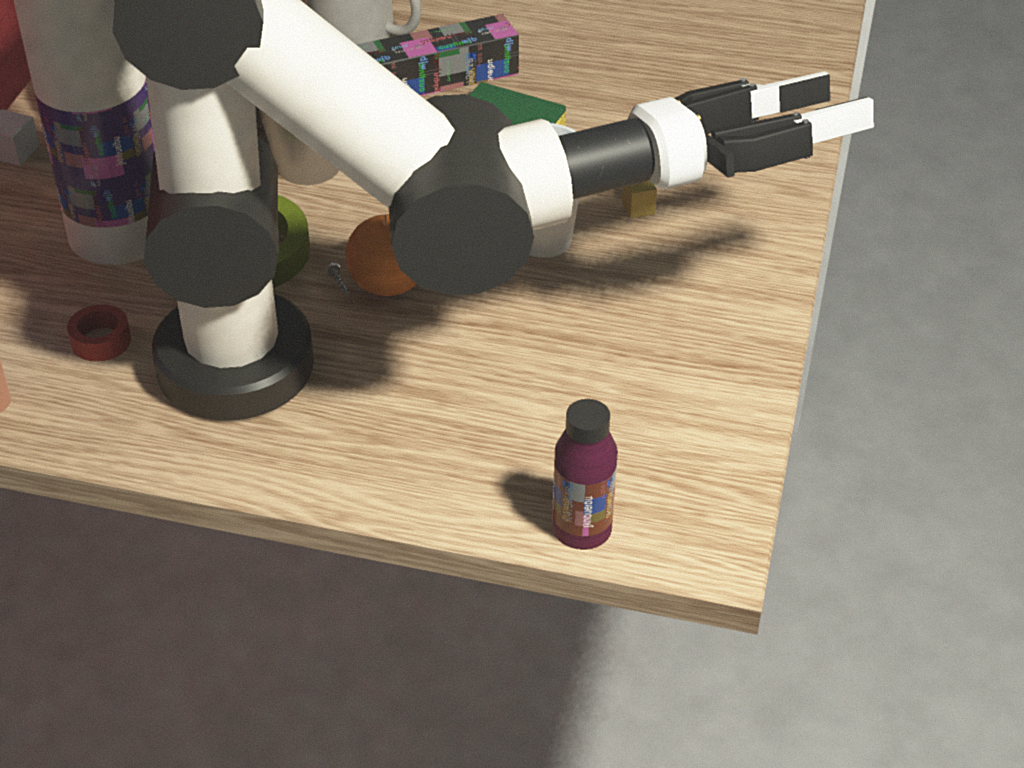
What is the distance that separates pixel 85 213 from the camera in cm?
138.2

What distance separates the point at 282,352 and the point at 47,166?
0.373 metres

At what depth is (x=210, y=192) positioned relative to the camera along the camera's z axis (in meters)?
1.162

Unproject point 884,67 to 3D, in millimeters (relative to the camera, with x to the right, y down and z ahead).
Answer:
(662, -562, 2985)

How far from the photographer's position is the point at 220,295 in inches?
47.56

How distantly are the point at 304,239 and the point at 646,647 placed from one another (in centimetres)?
86.6

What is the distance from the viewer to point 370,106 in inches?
42.77

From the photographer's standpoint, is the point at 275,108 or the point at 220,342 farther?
the point at 220,342

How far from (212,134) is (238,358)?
8.11 inches

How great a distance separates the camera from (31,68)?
4.277 feet

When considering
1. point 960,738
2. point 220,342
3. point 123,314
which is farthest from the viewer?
point 960,738

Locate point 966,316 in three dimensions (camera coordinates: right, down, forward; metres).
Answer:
(0.679, -0.101, 2.510)

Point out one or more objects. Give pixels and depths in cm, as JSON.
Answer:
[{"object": "bolt", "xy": [334, 272], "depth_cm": 140.1}]

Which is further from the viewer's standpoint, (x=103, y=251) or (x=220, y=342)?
(x=103, y=251)

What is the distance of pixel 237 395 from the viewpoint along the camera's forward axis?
1264 mm

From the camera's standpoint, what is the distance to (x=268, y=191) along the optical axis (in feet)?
3.952

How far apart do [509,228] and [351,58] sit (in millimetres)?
150

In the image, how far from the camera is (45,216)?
1464mm
